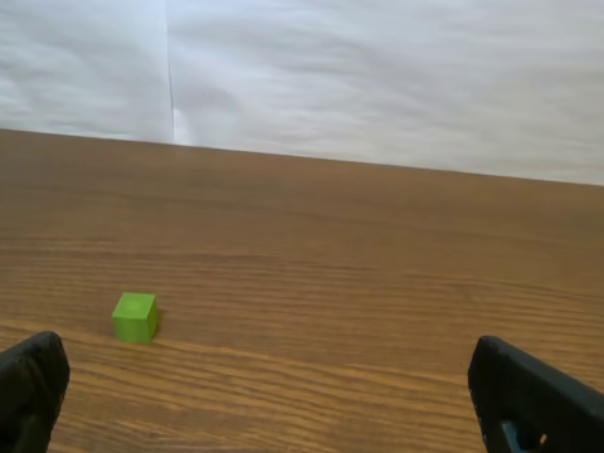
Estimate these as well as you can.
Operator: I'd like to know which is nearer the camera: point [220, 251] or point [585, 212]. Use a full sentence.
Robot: Between point [585, 212] and point [220, 251], the nearer to the camera turns out to be point [220, 251].
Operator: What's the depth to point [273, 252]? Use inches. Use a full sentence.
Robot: The image puts point [273, 252] at a depth of 16.7 inches.
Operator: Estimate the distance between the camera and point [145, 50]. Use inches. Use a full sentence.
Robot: Looking through the camera, point [145, 50] is about 22.2 inches away.
